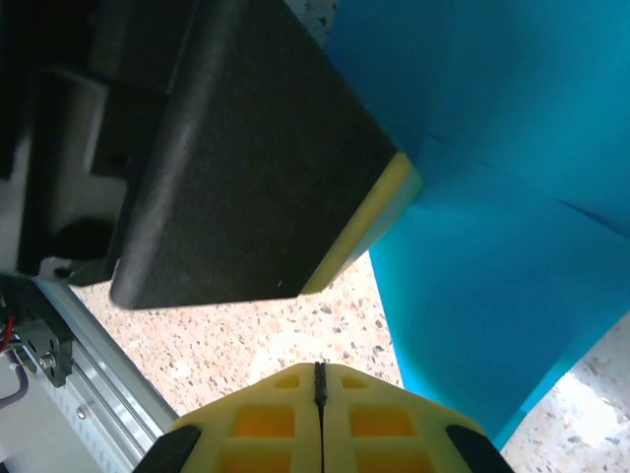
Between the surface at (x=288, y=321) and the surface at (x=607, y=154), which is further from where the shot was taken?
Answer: the surface at (x=288, y=321)
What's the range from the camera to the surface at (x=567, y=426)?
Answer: 3.9 in
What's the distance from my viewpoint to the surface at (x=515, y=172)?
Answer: 3.6 in
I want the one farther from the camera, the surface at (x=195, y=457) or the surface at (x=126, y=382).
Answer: the surface at (x=126, y=382)
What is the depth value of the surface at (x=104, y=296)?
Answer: 9.5 in
